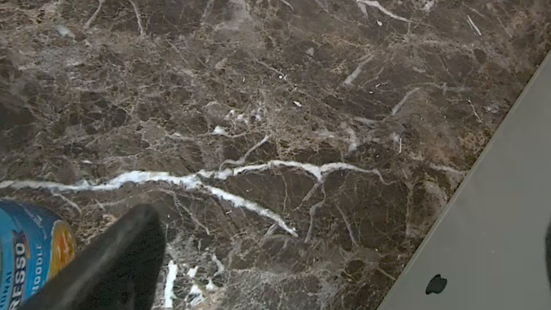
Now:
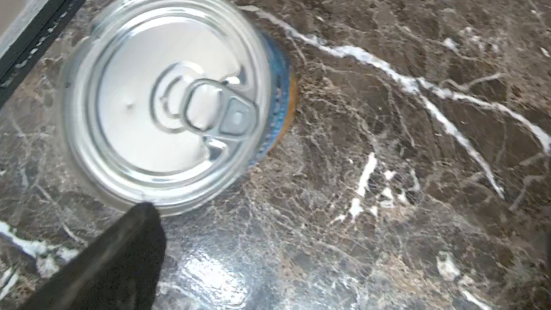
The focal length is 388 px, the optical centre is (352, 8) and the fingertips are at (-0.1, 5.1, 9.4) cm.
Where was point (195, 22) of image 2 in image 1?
out of view
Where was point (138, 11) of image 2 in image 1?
out of view
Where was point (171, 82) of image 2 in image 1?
out of view
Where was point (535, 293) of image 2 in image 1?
[345, 299]
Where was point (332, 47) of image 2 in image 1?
[106, 182]
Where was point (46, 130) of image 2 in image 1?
out of view
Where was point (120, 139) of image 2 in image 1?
out of view
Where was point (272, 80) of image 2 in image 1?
[3, 237]
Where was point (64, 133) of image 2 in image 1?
out of view
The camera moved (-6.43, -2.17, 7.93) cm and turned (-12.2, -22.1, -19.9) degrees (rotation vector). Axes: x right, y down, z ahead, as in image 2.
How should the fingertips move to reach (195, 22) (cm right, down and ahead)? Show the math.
Same point in image 1: out of view, so can't triangulate
Depth ≈ 16.4 cm
Right of the camera = (x - centre x) * depth / focal length = (195 - 352) * 16.4 / 388 = -6.6 cm
Down from the camera = (y - centre y) * depth / focal length = (22 - 8) * 16.4 / 388 = 0.6 cm
Offset = (right, down, depth) - fingertips = (-6.6, 0.6, 16.4) - (-0.1, 5.1, 9.4) = (-6.5, -4.5, 7.0) cm
Would the fingertips close on that exact spot? no
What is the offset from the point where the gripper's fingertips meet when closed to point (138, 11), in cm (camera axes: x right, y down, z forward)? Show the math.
Same point in image 1: out of view, so can't triangulate
Depth ≈ 16.2 cm
Right of the camera = (x - centre x) * depth / focal length = (138 - 352) * 16.2 / 388 = -8.9 cm
Down from the camera = (y - centre y) * depth / focal length = (11 - 8) * 16.2 / 388 = 0.1 cm
Offset = (right, down, depth) - fingertips = (-8.9, 0.1, 16.2) - (-0.1, 5.1, 9.4) = (-8.8, -5.0, 6.8) cm
Would the fingertips close on that exact spot? no
